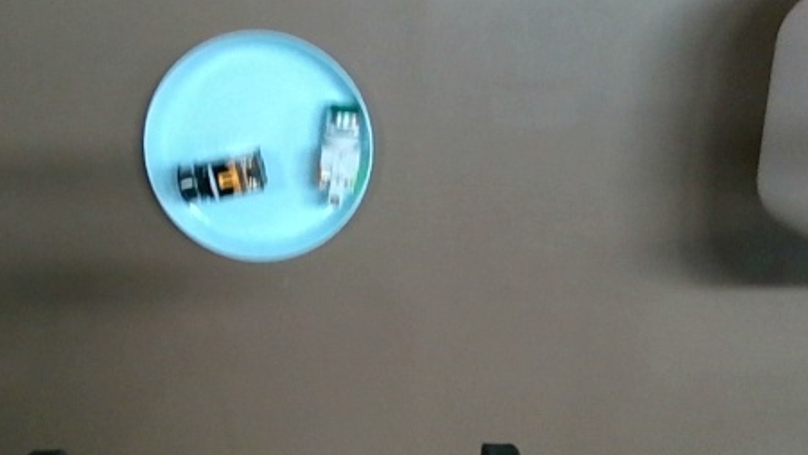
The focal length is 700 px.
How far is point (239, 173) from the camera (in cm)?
58.2
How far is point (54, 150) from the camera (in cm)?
58.1
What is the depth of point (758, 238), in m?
0.599
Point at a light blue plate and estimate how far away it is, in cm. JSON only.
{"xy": [243, 92], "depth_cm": 56.7}
